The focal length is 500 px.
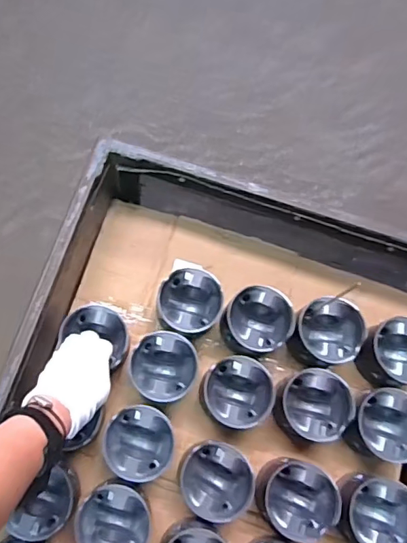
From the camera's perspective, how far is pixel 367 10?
5.195 feet

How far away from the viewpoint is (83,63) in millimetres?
1455

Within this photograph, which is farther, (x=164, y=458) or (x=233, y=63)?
(x=233, y=63)

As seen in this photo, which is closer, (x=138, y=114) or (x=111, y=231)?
(x=111, y=231)

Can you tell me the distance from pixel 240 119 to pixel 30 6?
2.633 ft

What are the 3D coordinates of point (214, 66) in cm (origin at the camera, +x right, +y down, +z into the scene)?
(3.1, -61.6, 150.3)

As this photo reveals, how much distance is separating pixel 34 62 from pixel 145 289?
106.2 centimetres

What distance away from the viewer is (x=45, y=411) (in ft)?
1.642

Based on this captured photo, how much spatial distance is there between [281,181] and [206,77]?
0.392 m

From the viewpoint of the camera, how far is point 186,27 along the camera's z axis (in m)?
1.517

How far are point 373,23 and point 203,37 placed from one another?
1.717 feet

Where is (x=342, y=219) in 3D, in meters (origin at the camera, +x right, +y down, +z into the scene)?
(0.178, -0.068, 0.663)

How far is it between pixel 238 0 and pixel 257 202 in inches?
46.49

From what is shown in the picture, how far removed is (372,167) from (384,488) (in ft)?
3.375

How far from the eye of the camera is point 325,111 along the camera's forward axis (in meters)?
1.492

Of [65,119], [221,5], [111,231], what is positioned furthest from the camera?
[221,5]

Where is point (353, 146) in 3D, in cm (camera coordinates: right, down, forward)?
(42.7, -35.9, 146.5)

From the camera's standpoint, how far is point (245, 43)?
152.9 cm

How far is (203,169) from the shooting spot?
0.671 metres

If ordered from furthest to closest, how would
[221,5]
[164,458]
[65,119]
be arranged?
[221,5]
[65,119]
[164,458]

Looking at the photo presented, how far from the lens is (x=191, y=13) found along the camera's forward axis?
1.532 metres

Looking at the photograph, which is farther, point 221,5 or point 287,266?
point 221,5

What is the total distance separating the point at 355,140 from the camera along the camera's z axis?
1469 millimetres
